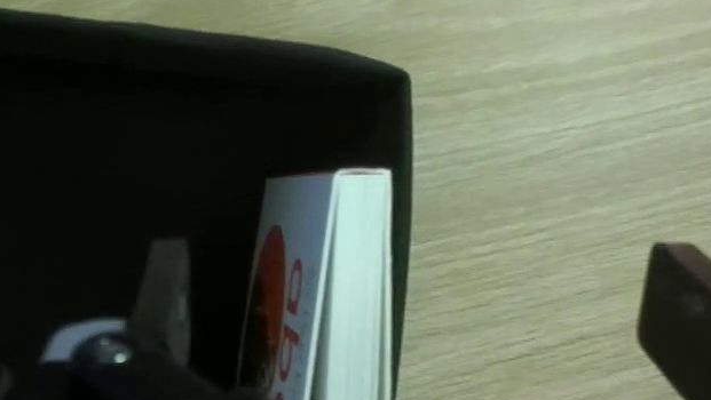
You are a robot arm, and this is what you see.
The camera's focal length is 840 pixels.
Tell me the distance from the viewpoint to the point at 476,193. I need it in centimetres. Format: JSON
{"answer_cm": 31.8}
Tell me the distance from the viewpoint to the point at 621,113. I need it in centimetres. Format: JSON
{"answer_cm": 33.1}
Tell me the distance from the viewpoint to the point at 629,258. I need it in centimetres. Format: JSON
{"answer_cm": 33.4}
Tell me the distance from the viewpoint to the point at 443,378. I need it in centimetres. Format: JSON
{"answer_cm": 31.7}
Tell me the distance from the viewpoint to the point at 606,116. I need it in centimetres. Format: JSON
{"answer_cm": 33.0}
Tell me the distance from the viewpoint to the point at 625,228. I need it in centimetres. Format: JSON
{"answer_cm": 33.3}
